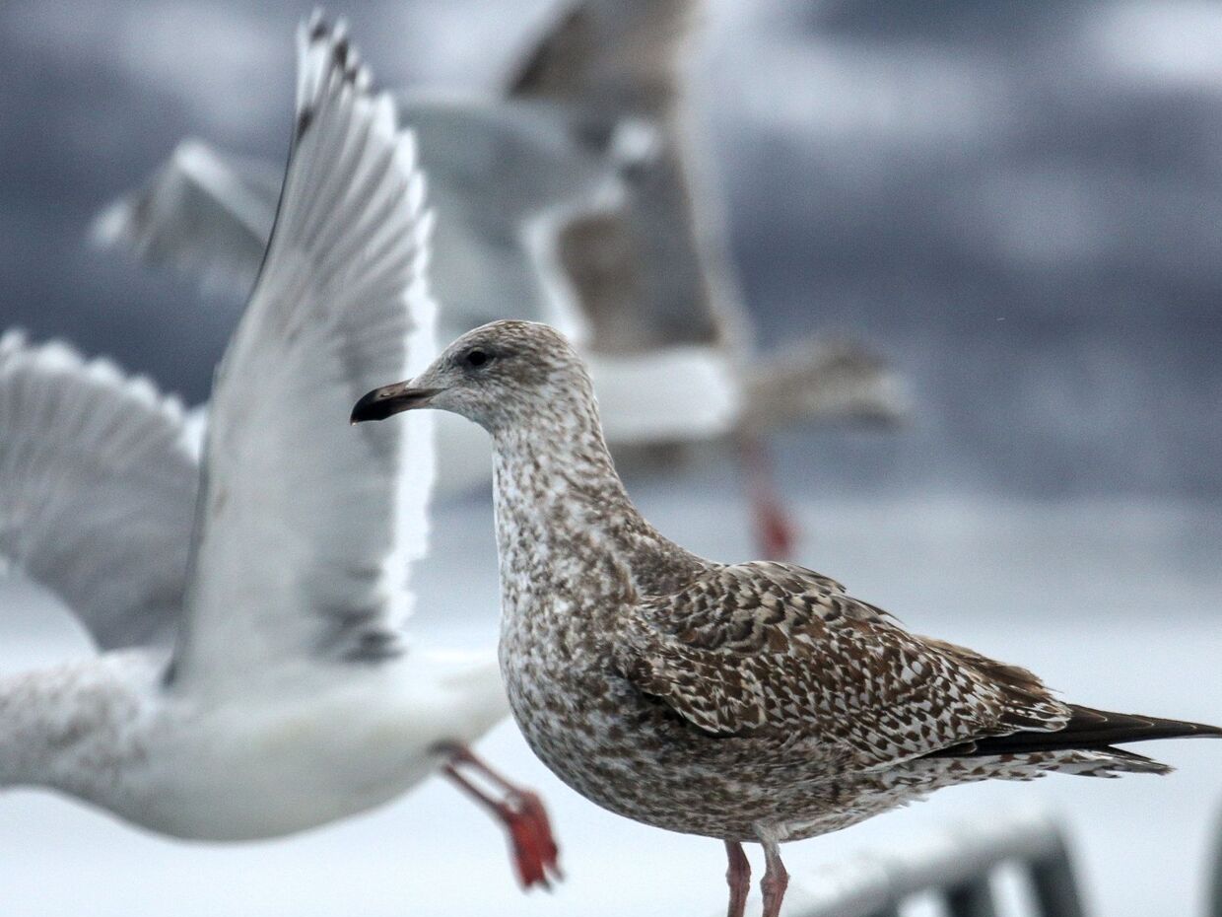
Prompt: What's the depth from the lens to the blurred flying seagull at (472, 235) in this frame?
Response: around 125.5 in

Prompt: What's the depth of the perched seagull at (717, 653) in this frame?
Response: around 75.9 in

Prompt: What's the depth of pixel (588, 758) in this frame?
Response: around 75.0 in

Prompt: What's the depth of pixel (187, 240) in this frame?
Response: around 113.4 in

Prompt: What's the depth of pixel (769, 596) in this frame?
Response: around 77.4 in

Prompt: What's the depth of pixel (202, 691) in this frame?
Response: around 84.2 in

